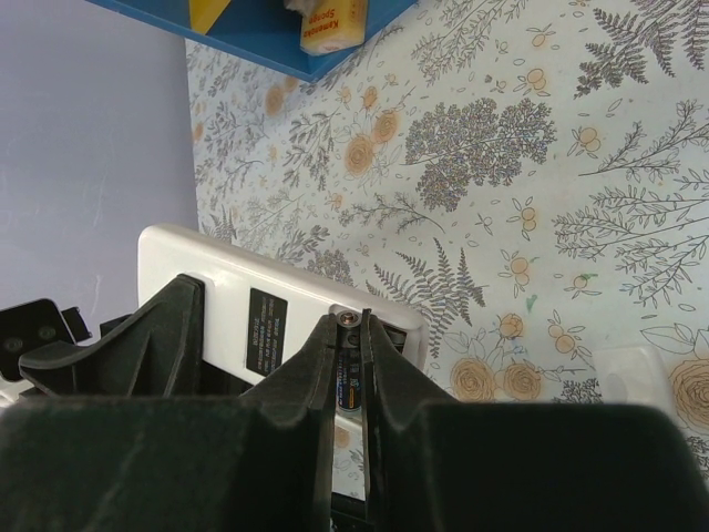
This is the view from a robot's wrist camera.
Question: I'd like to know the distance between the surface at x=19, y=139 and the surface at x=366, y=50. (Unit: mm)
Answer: ~498 mm.

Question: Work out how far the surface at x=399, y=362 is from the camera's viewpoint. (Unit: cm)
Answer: ~10.1 cm.

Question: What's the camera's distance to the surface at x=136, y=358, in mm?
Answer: ~195 mm.

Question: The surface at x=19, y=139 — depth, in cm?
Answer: ~58.6 cm.

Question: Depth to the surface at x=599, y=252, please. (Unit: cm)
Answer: ~27.0 cm.

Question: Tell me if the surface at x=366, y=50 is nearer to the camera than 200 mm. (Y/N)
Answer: N.

